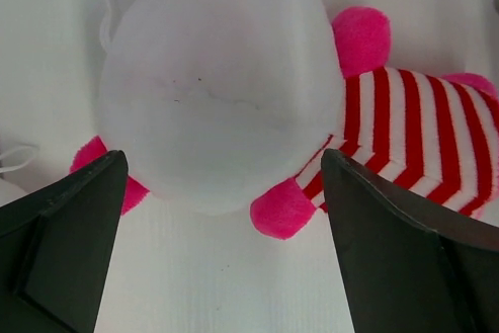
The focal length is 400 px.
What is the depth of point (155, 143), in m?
0.167
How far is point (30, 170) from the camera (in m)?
0.246
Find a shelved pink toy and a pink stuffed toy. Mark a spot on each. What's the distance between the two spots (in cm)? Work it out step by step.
Shelved pink toy: at (231, 83), depth ≈ 15.7 cm
Pink stuffed toy: at (435, 135), depth ≈ 17.1 cm
Gap in the image plane ≈ 9.2 cm
Depth gap = 17.1 − 15.7 = 1.4 cm
Distance = √(gap in the image plane² + depth gap²) = √(9.2² + 1.4²) = 9.3 cm
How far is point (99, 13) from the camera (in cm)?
22.9
